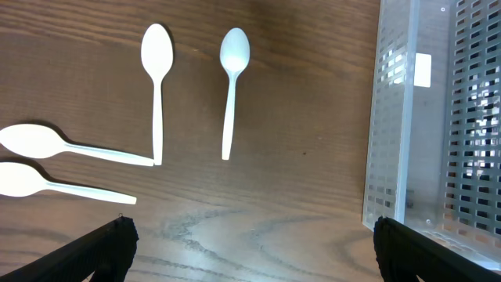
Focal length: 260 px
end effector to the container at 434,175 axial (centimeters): 21
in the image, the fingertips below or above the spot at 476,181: below
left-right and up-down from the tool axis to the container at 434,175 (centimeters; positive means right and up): [24, -12]
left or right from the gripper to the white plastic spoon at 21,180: left
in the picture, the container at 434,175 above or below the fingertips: above
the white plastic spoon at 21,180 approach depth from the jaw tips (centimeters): 17
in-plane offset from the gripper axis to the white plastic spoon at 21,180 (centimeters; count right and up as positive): [-27, -10]
